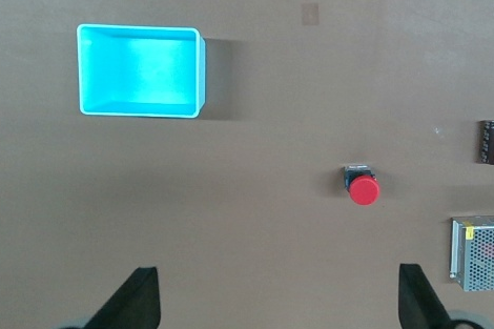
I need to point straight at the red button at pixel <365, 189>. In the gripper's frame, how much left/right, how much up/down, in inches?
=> The alignment correction needed for the red button at pixel <365, 189> in the gripper's own frame is 3.3 inches to the right and 2.2 inches down.
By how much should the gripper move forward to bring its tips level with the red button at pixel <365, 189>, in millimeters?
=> About 349 millimeters along the axis.
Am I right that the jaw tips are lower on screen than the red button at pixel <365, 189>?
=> Yes.
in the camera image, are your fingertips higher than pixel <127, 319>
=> Yes.
